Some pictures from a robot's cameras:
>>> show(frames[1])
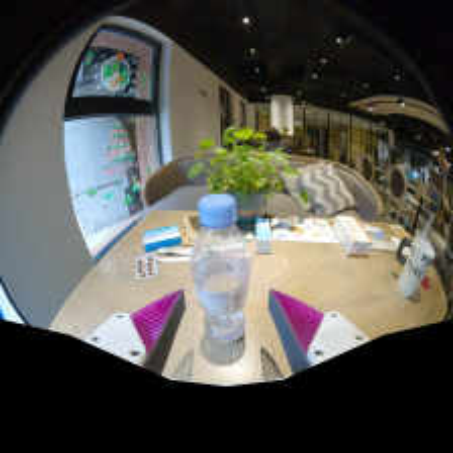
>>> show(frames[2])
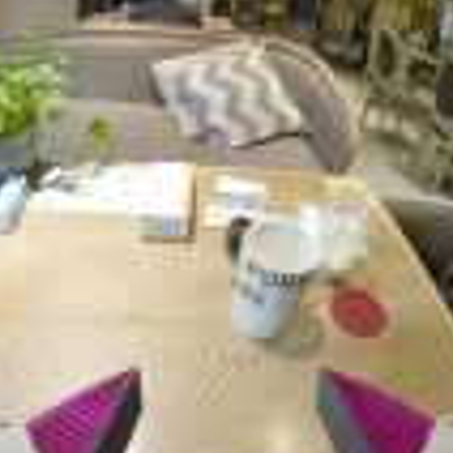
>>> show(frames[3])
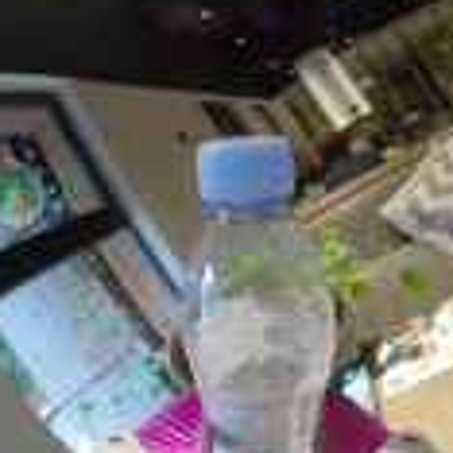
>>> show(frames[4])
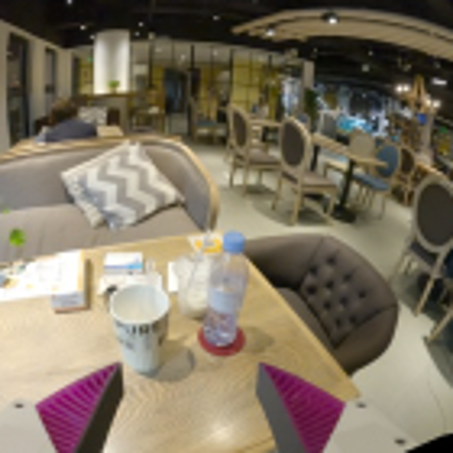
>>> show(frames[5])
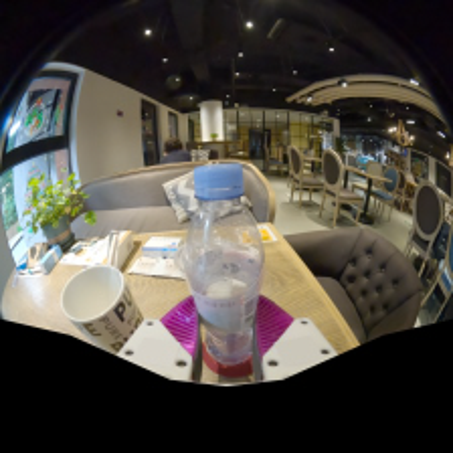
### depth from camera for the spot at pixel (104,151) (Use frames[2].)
About 121.7 cm from the camera.

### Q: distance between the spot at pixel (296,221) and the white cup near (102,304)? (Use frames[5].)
Somewhere around 237.5 cm.

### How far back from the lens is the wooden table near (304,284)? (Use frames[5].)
The depth is 31.0 cm.

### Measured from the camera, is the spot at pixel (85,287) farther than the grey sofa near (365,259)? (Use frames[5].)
No

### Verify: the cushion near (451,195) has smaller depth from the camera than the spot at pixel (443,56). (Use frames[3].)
Yes

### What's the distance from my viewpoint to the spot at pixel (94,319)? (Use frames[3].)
That's 137.6 cm.

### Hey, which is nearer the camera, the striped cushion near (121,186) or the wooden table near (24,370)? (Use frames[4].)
The wooden table, by the look of it.

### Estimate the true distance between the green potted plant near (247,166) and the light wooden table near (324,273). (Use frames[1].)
roughly 33.2 cm

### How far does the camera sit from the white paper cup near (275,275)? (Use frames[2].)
The camera is 37.9 cm from the white paper cup near (275,275).

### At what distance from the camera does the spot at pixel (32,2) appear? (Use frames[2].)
It's 204.8 cm away.

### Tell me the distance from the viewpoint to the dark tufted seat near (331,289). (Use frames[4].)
About 95.6 cm from the camera.

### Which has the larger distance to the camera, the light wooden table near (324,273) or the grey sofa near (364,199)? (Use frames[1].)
Probably the grey sofa.

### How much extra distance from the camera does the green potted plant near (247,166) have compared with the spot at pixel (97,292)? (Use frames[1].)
15.8 cm, approximately.

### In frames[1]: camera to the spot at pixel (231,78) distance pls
That's 315.8 cm.

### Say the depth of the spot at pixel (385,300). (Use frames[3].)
The spot at pixel (385,300) sits about 106.9 cm away.

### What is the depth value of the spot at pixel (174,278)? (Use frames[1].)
It's roughly 35.7 cm from the lens.

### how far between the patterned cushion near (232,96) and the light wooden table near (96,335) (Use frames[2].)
Around 109.4 cm.

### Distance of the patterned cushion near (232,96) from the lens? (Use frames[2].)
The depth is 131.5 cm.

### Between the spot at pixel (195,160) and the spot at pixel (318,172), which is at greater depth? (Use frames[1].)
The spot at pixel (195,160) is further away.

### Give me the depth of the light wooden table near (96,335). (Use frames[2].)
About 42.8 cm from the camera.

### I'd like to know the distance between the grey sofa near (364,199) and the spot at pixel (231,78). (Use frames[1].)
Close to 413.3 cm.

